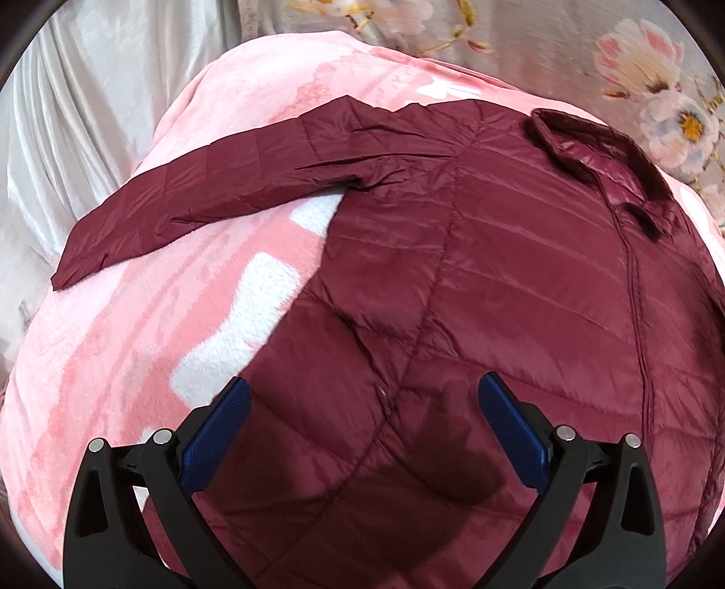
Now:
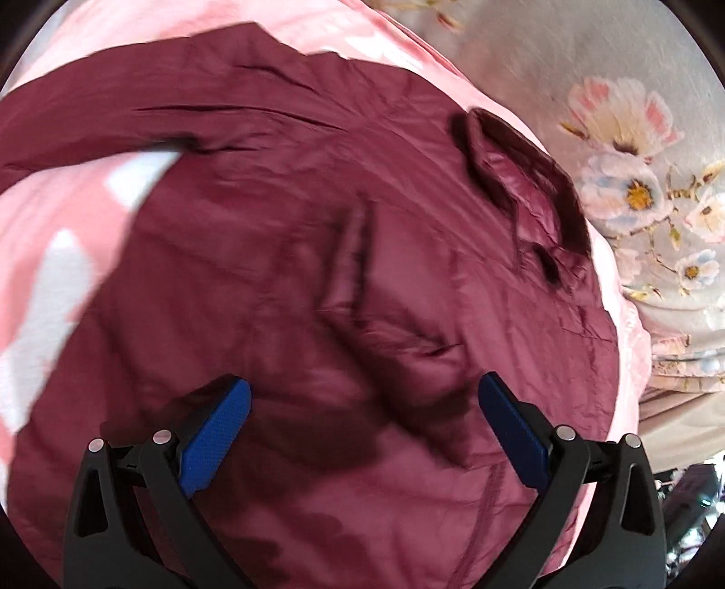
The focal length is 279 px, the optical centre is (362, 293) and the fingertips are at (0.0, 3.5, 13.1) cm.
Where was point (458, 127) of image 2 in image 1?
[530, 130]
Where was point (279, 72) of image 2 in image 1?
[387, 128]
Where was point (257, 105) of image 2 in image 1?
[388, 152]
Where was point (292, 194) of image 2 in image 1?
[437, 203]
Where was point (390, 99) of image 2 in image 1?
[473, 126]
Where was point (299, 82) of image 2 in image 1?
[405, 131]
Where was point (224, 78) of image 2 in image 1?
[348, 140]
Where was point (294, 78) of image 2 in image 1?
[400, 129]
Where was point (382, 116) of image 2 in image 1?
[473, 140]
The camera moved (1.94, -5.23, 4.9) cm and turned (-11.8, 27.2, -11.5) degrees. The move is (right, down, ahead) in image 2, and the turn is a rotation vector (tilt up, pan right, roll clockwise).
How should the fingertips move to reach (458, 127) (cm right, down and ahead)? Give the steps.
Same point in image 1: (530, 130)
Lens distortion: too large to triangulate
Estimated depth ≈ 24.3 cm
Right of the camera ≈ 10.1 cm
Down from the camera ≈ -17.5 cm
From the fingertips = (right, down, depth) − fingertips = (10.1, -17.5, 24.3) − (0.0, 3.5, 13.1) = (10.1, -21.0, 11.2) cm
Between the fingers? no
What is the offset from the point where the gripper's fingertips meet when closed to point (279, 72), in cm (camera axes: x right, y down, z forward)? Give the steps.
Same point in image 1: (387, 128)
Lens distortion: too large to triangulate
Estimated depth ≈ 16.3 cm
Right of the camera ≈ -6.6 cm
Down from the camera ≈ -17.6 cm
From the fingertips = (right, down, depth) − fingertips = (-6.6, -17.6, 16.3) − (0.0, 3.5, 13.1) = (-6.6, -21.1, 3.2) cm
Between the fingers? no
